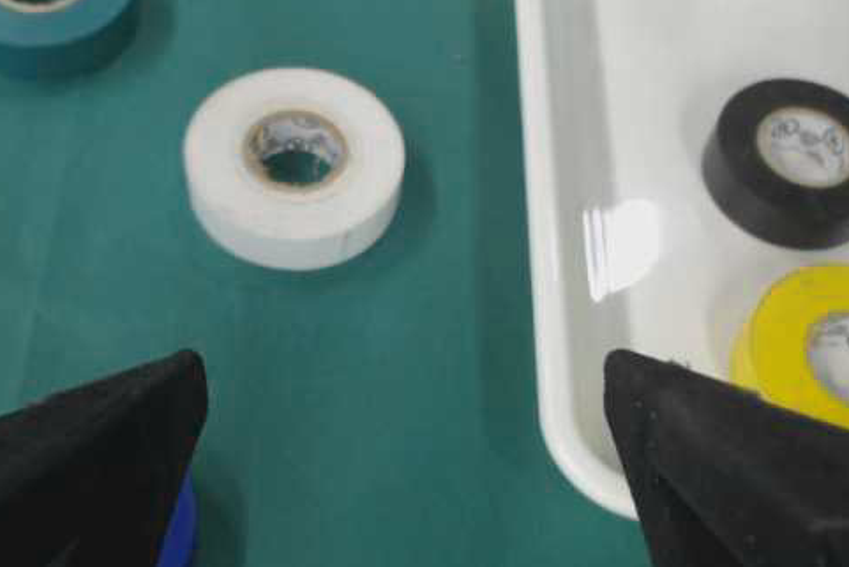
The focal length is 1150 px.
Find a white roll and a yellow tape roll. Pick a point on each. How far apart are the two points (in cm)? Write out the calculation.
White roll: at (274, 221), depth ≈ 37.9 cm
Yellow tape roll: at (842, 345), depth ≈ 38.4 cm
Offset across the image ≈ 19.4 cm
Depth offset = 38.4 − 37.9 = 0.5 cm
Total distance = √(offset across the image² + depth offset²) = √(19.4² + 0.5²) = 19.4 cm
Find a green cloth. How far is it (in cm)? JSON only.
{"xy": [403, 557], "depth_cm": 34.1}
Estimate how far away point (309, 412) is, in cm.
36.3
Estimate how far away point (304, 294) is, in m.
0.39
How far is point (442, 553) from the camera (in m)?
0.34
